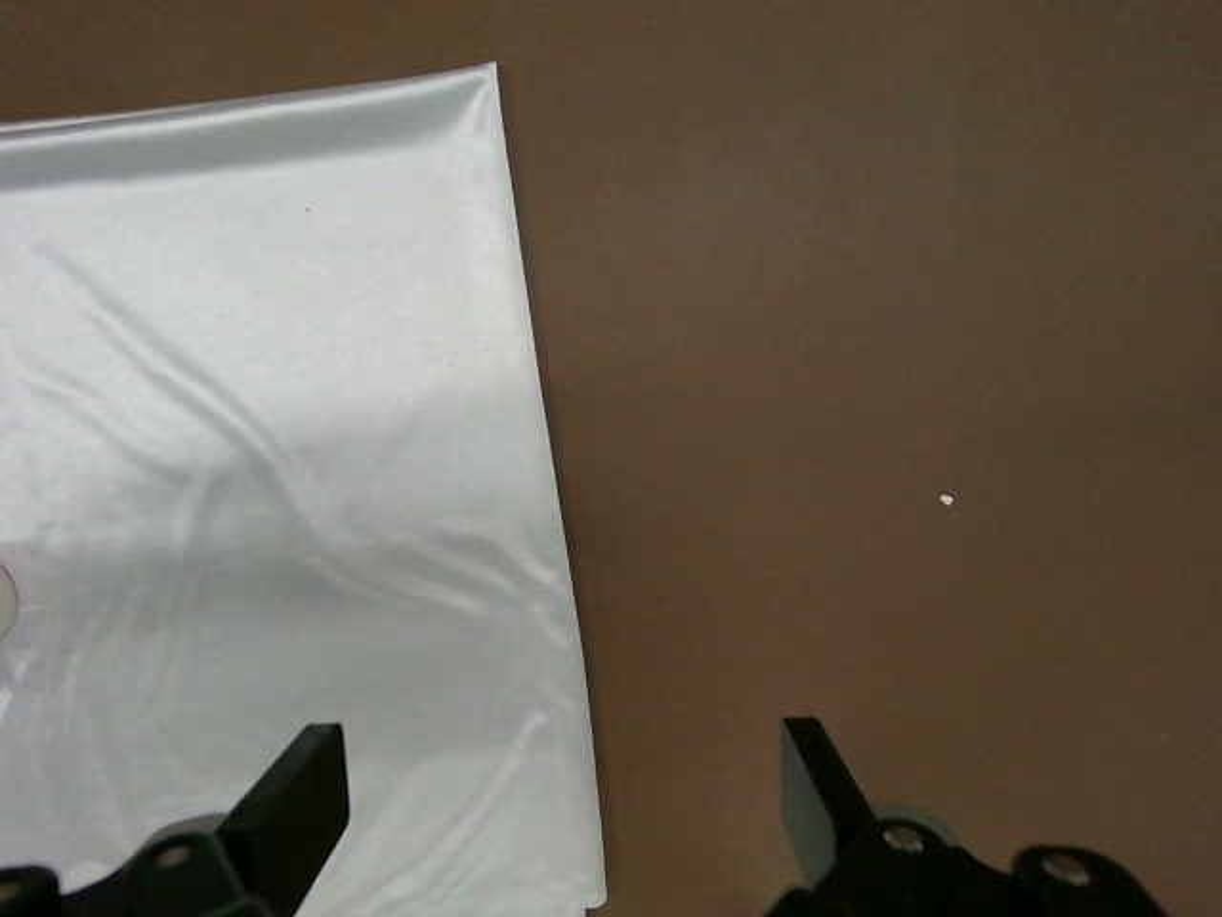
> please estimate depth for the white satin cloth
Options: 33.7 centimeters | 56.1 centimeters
56.1 centimeters
